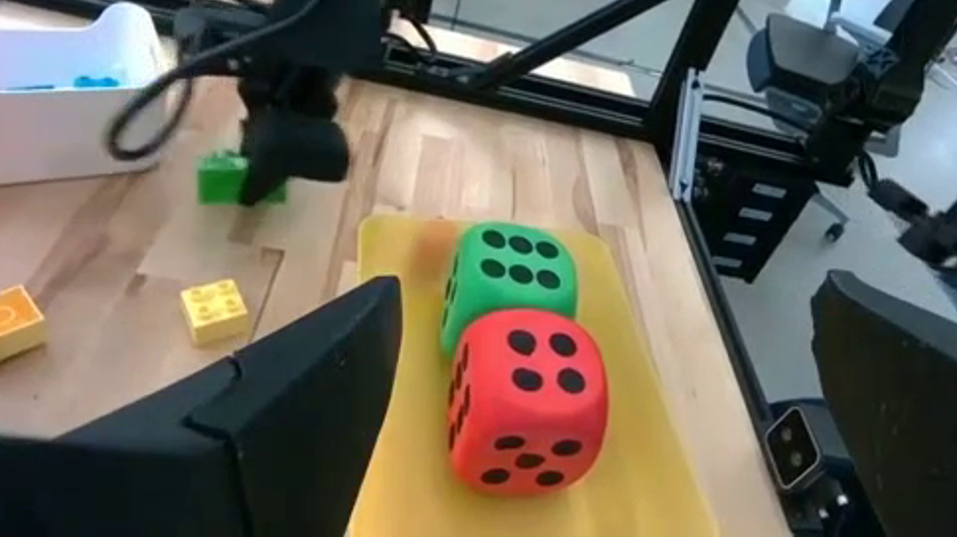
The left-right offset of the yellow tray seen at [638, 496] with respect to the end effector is 4.8 centimeters to the right.
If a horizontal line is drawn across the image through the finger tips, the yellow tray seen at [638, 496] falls below it.
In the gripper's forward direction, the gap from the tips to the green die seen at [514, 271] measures 27.8 centimeters.
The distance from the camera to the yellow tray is 40.2 centimeters.
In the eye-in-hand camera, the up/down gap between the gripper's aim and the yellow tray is 26.5 centimeters down.
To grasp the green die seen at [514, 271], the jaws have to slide left.
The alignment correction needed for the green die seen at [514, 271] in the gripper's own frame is 3.1 centimeters to the left and 13.9 centimeters down.
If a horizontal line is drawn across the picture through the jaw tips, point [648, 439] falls below it.
